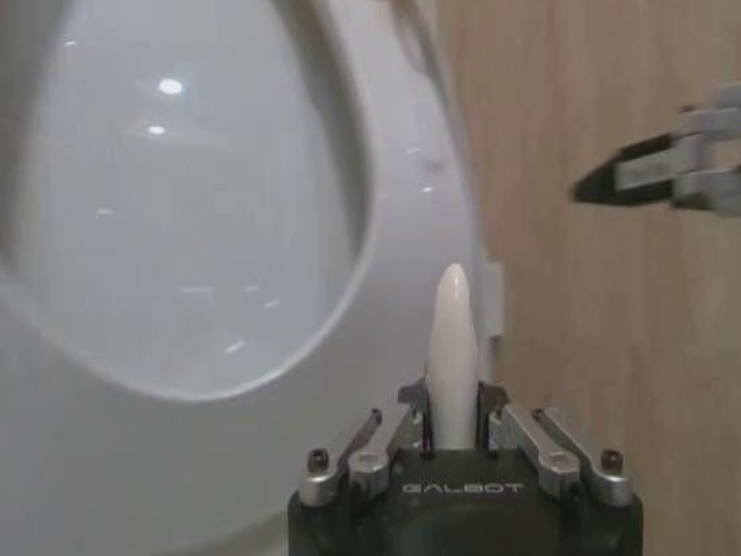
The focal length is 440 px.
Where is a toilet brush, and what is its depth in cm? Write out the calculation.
Position in the image: (451, 351)
Edge pixels: (428, 356), (478, 356)
Size in the image = 478 − 428 = 50 px
True size ≈ 2.1 cm
Distance = focal length × true size / size in the image = 440 × 2.1 / 50 = 18.5 cm
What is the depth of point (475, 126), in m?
0.744
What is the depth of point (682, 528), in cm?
47.7
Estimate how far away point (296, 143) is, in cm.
32.9
